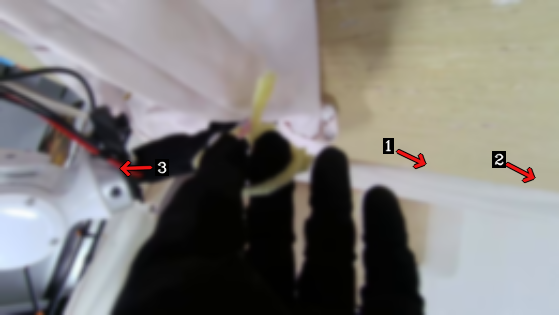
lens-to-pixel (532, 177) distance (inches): 13.7
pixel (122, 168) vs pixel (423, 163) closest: pixel (122, 168)
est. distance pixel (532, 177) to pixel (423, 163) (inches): 5.3
